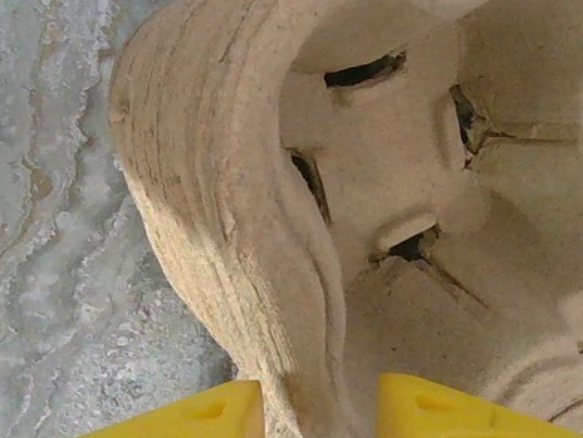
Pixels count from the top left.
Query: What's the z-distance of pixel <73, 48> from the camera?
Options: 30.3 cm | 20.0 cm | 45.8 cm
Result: 20.0 cm
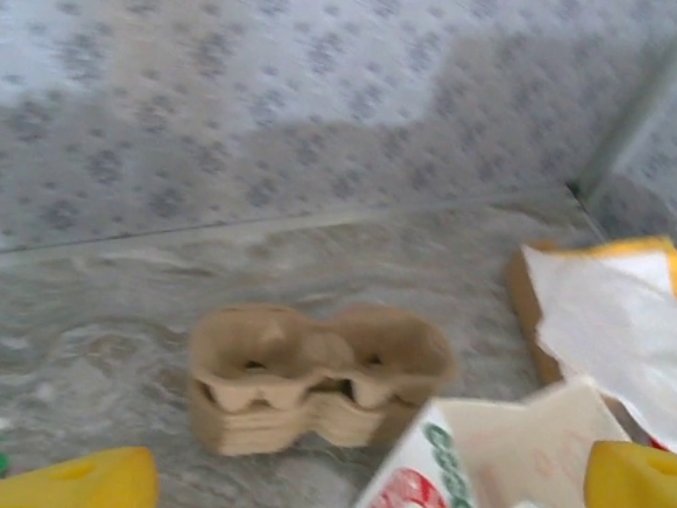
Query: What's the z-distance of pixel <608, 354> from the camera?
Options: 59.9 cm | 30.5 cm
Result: 59.9 cm
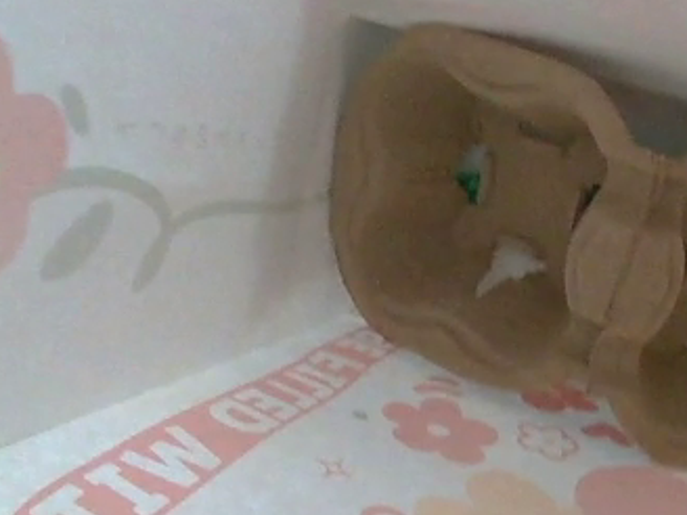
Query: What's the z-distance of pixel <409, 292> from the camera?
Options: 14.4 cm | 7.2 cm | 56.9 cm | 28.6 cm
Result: 28.6 cm
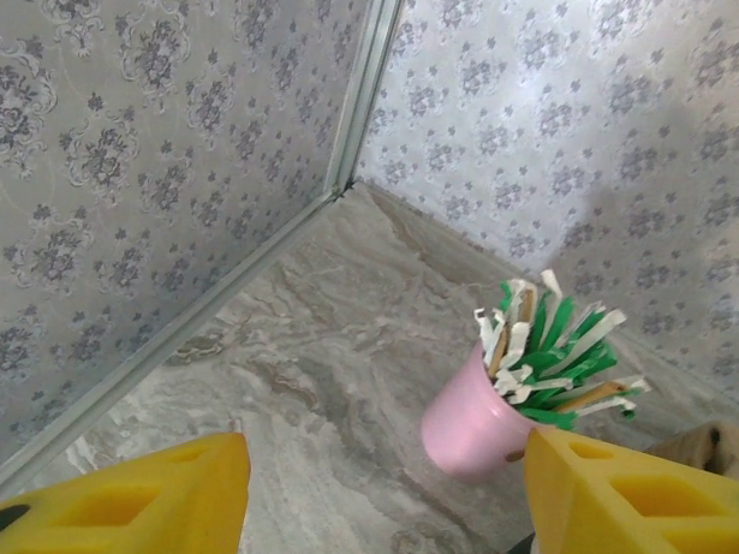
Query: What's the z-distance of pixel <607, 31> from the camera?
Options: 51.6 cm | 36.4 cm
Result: 51.6 cm
